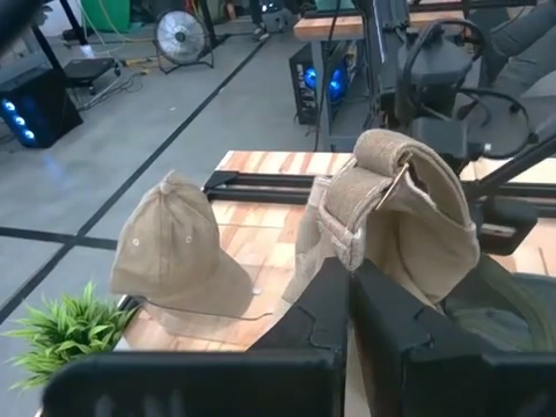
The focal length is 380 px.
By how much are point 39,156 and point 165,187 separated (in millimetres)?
3345

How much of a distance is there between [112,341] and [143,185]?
2.290m

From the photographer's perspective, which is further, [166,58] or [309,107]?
[166,58]

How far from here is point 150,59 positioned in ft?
15.255

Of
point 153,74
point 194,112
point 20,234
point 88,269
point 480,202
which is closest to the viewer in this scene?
point 480,202

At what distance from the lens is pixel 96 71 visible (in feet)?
12.734

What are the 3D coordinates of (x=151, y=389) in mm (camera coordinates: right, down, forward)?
(-12, 18, 37)

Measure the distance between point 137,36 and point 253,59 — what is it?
1923mm

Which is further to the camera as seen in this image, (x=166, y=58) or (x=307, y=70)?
(x=166, y=58)

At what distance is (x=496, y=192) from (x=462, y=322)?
294 mm

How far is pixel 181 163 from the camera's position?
9.107 ft

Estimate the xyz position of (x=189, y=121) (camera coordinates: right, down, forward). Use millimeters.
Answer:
(-748, -749, 3312)

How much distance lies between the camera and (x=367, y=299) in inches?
3.12

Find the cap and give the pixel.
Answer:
(408, 220)

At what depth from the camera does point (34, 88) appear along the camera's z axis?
3.314 meters

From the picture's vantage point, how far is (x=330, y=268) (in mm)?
96

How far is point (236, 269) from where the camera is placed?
0.618m

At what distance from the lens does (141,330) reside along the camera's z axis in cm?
60.8
